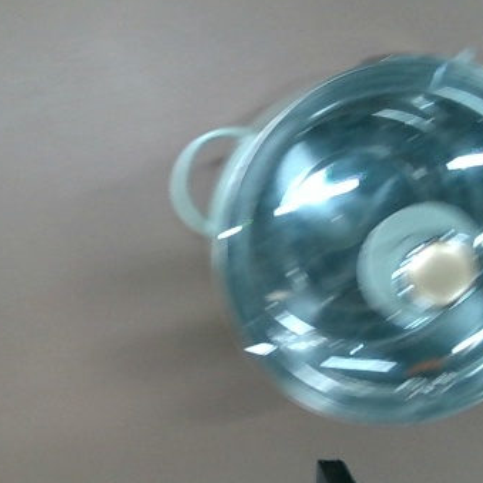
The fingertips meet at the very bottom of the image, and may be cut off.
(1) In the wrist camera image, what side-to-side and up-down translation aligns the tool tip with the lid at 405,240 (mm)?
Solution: Right by 136 millimetres and up by 62 millimetres.
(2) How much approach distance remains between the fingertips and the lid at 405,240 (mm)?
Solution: 164 millimetres.
